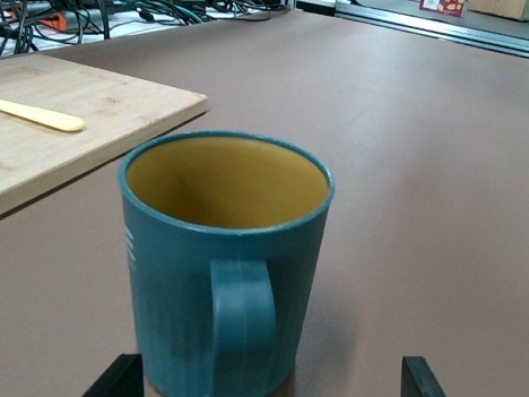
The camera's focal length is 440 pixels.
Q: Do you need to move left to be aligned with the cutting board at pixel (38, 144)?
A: Yep.
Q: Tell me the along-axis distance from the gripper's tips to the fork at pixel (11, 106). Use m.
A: 0.217m.
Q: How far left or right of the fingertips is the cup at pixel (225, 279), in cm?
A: Left: 1.2cm.
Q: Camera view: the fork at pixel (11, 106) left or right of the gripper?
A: Left.
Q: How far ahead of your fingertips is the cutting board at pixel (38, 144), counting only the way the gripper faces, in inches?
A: 6.9in.
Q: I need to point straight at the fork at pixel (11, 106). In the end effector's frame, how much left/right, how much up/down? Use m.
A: Left: 0.238m, up: 0.121m.
